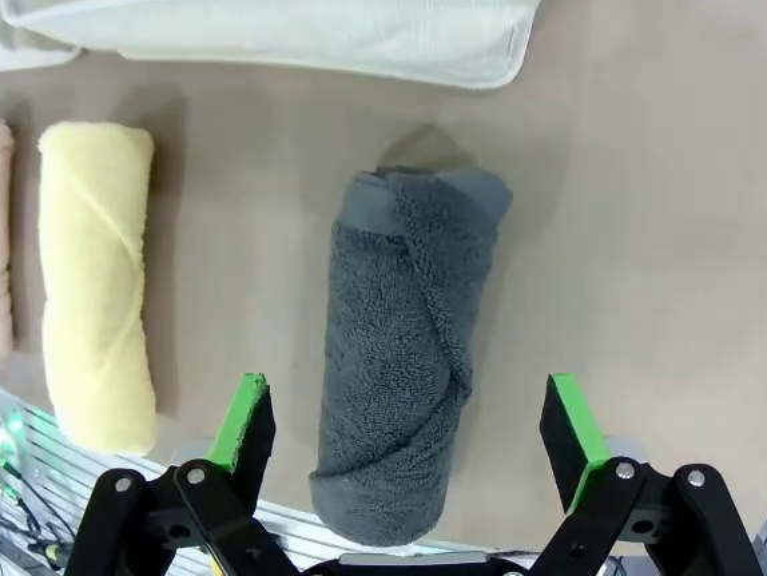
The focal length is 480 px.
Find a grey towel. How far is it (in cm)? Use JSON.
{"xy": [414, 231], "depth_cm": 18.1}
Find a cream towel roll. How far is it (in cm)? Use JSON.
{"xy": [94, 178], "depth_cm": 22.1}
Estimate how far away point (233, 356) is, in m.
0.291
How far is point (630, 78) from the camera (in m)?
0.234
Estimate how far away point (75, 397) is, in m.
0.236
